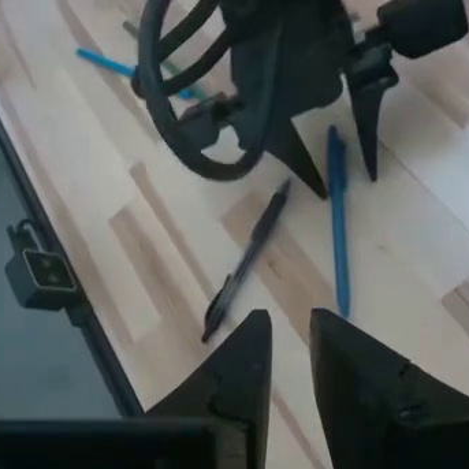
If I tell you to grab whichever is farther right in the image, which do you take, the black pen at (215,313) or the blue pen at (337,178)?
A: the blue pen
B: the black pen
A
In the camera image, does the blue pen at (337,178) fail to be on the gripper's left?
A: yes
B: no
A
